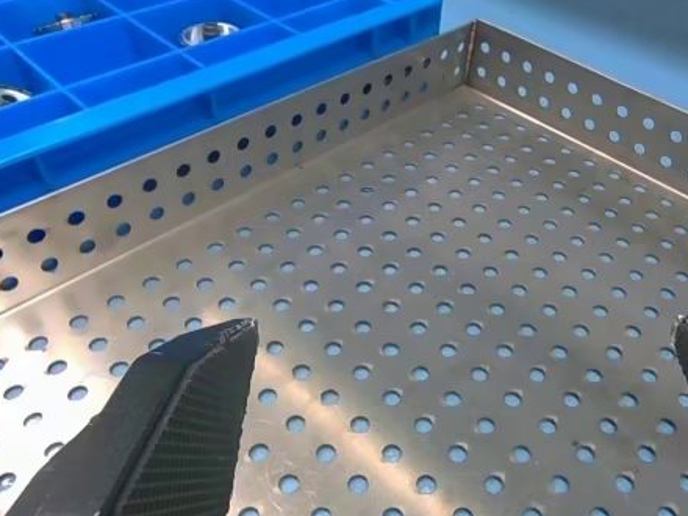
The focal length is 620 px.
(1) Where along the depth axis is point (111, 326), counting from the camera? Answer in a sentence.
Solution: Looking through the camera, point (111, 326) is about 10.0in away.
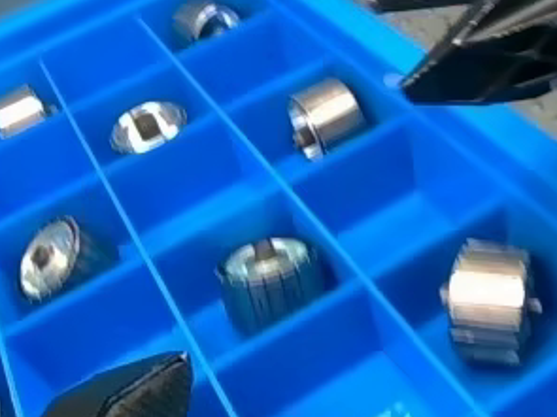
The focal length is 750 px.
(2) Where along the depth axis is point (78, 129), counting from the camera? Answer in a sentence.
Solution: Looking through the camera, point (78, 129) is about 13.0in away.
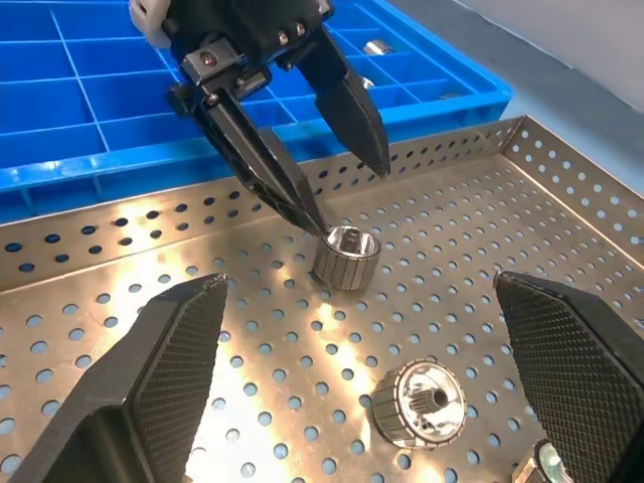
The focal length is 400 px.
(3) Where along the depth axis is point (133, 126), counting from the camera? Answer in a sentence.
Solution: Looking through the camera, point (133, 126) is about 9.7in away.
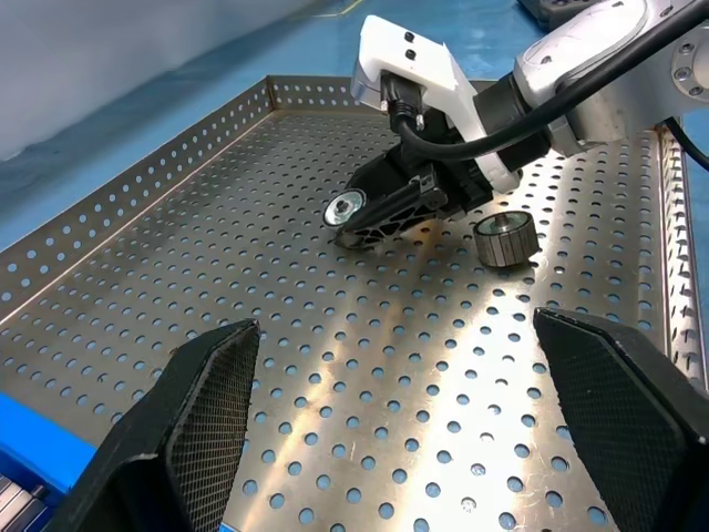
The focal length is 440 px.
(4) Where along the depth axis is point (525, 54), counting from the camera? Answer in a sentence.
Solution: Looking through the camera, point (525, 54) is about 9.0in away.
